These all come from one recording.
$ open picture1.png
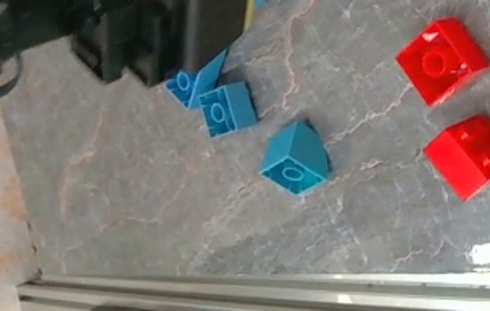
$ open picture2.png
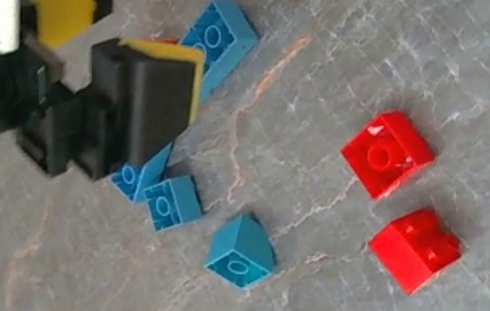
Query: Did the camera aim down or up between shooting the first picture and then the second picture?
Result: up
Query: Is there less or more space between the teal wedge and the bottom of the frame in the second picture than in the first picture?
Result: less
